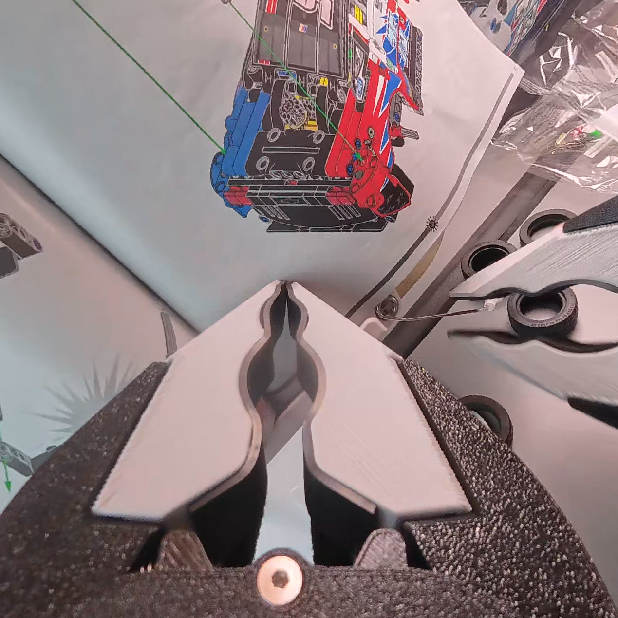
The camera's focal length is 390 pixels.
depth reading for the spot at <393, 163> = 16.5 cm
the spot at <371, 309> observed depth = 16.4 cm
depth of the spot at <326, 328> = 11.0 cm
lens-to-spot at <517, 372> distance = 17.5 cm
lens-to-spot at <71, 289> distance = 12.5 cm
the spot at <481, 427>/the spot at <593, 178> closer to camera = the spot at <481, 427>
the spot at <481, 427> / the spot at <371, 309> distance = 8.8 cm
